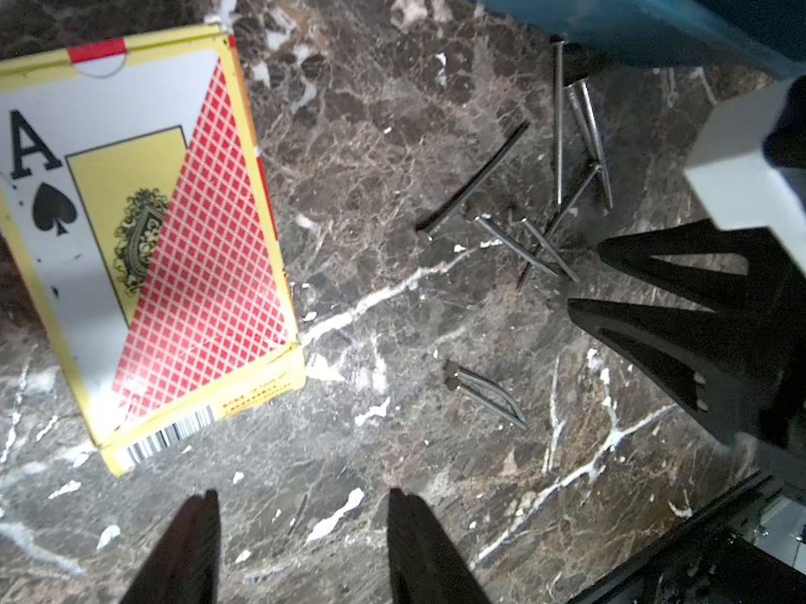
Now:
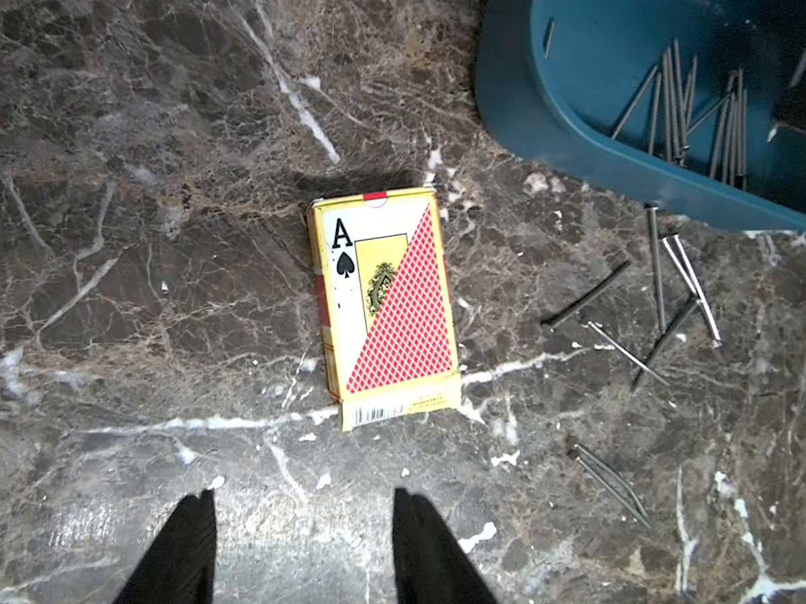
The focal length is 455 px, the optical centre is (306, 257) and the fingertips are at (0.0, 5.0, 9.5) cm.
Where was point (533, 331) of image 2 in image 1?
[406, 242]
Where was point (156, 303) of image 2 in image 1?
out of view
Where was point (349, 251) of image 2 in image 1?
[56, 179]
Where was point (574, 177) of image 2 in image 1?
out of view
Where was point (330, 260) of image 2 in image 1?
[14, 205]
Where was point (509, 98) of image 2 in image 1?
out of view
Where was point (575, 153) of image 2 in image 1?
out of view
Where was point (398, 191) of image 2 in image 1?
[152, 36]
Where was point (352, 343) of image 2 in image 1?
[99, 351]
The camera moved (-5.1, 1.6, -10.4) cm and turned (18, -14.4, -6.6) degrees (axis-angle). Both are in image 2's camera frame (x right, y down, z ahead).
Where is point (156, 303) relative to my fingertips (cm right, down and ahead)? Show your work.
Match in image 1: out of view, so can't triangulate
Estimated depth ~ 21.9 cm
Right of the camera = (x - centre x) * depth / focal length = (156 - 306) * 21.9 / 455 = -7.2 cm
Down from the camera = (y - centre y) * depth / focal length = (303 - 257) * 21.9 / 455 = 2.2 cm
From the fingertips = (right, down, depth) - fingertips = (-7.2, 2.2, 21.9) - (0.0, 5.0, 9.5) = (-7.2, -2.8, 12.4) cm
Between the fingers? no
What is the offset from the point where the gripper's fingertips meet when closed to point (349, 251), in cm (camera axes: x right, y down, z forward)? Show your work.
Match in image 1: (56, 179)
Lens distortion: small
With the camera's turn undone = (56, 179) rotated by (-18, 14.4, 6.6) degrees = (193, 305)
Shift in x = 193 - 349 = -156 px
Pixels from centre = 193 - 306 = -113 px
Depth = (focal length * move right - pixels from centre * move ahead) / shift = (455 * (-5.1) - (-113) * (-10.4)) / (-156) = (-2320.5 - 1175.2) / (-156) = -3495.7 / (-156) = 22.4 cm
Right of the camera = (x - centre x) * depth / focal length = (349 - 306) * 22.4 / 455 = 2.1 cm
Down from the camera = (y - centre y) * depth / focal length = (251 - 257) * 22.4 / 455 = -0.3 cm
From the fingertips = (right, down, depth) - fingertips = (2.1, -0.3, 22.4) - (0.0, 5.0, 9.5) = (2.1, -5.3, 12.9) cm
Between the fingers? no
